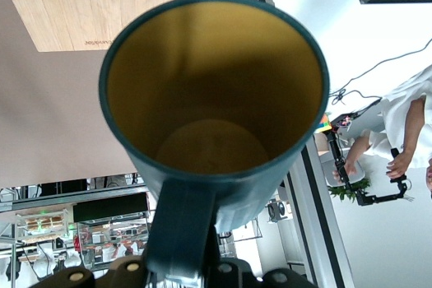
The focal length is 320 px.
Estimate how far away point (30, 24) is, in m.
0.51
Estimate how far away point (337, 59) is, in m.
0.87
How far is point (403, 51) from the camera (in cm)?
88.5
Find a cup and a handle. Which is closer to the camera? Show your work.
Cup: at (214, 91), depth ≈ 17.9 cm
Handle: at (183, 222), depth ≈ 10.6 cm
Comparison: 10.6 < 17.9
Answer: handle
